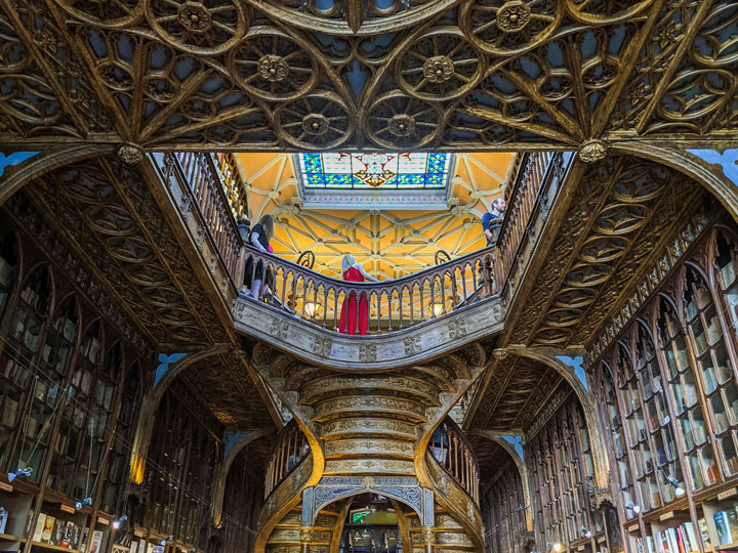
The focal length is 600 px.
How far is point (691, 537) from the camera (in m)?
5.37
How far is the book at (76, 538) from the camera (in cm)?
611.7
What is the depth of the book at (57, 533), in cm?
577.7
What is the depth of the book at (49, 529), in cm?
560.2
